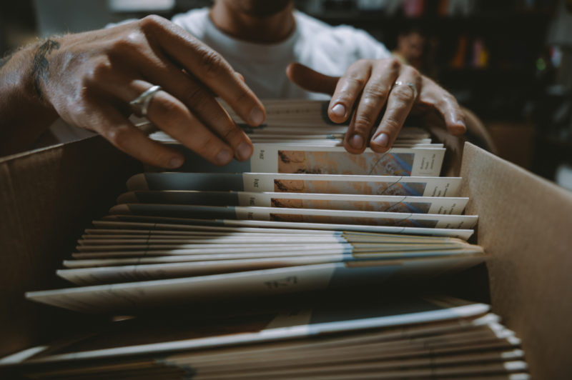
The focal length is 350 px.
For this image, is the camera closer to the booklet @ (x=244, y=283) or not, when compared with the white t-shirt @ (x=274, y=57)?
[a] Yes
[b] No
a
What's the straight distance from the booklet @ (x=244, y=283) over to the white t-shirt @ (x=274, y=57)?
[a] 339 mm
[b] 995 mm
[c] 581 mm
a
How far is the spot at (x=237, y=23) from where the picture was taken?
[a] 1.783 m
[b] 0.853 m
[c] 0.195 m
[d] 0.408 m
d
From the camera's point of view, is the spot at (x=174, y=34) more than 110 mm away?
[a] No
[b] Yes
b
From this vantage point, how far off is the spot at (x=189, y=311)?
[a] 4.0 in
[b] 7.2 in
b
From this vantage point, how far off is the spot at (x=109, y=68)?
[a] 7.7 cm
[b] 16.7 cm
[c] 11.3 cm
b
